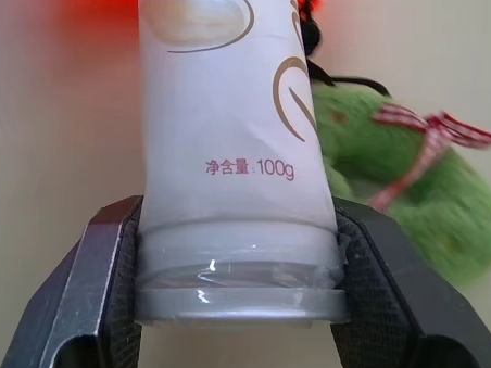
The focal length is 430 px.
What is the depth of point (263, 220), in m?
0.074
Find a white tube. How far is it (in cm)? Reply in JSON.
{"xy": [218, 114], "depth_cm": 8.4}
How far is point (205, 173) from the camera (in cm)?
7.9
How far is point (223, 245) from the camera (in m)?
0.072
